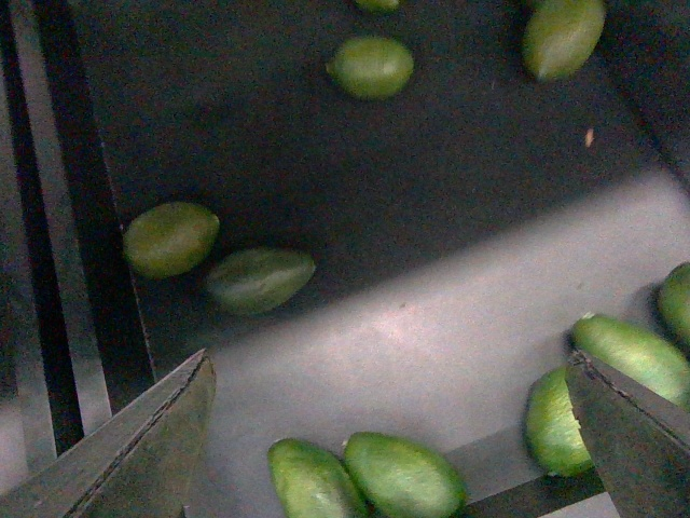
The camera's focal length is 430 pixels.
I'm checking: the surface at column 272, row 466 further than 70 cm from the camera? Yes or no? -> no
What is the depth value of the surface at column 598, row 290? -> 35.7 cm
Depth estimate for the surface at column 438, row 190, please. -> 39.6 cm
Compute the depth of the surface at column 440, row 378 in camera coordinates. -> 35.4 cm
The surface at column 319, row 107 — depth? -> 43.2 cm
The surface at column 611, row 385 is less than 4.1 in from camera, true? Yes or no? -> yes
